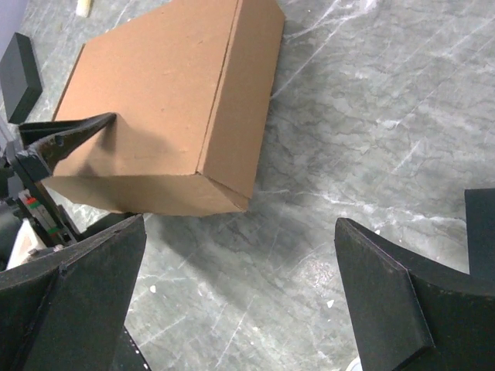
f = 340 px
[request] Give the straight-line distance between the box at x=175, y=71 and the tool tip. Round it.
[reply] Roughly 18 centimeters
